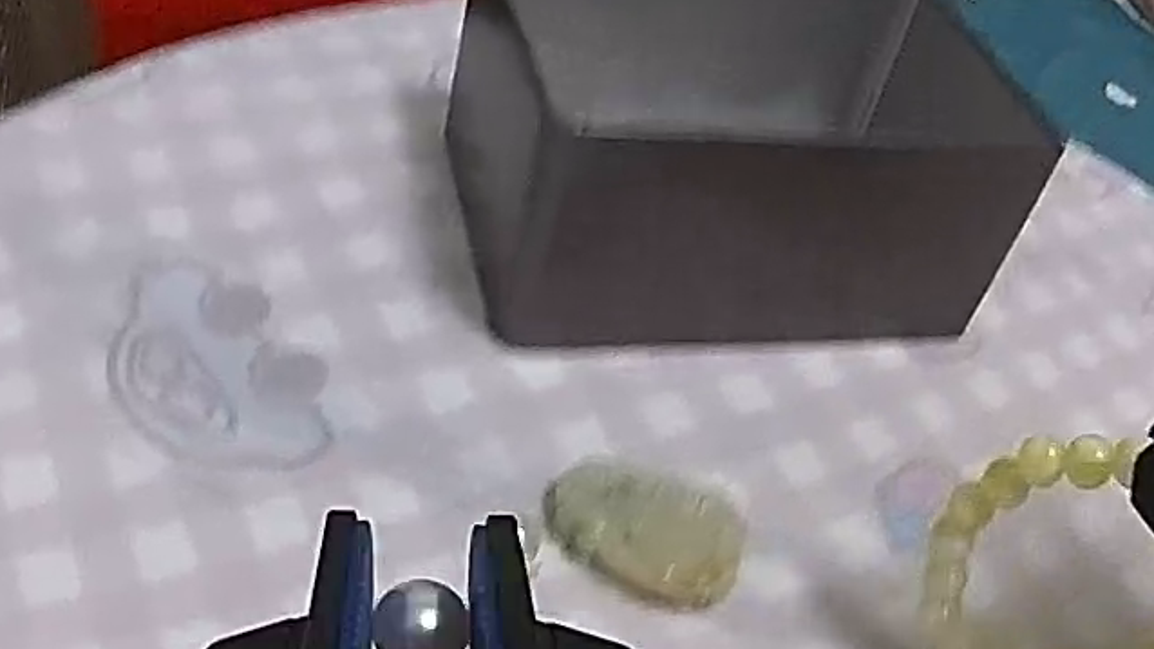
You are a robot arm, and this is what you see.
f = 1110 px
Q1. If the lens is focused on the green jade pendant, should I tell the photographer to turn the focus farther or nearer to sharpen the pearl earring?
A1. Nearer

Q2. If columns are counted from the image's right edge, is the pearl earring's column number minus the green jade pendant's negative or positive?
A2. Positive

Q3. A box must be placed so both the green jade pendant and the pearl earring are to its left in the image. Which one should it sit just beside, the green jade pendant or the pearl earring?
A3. The green jade pendant

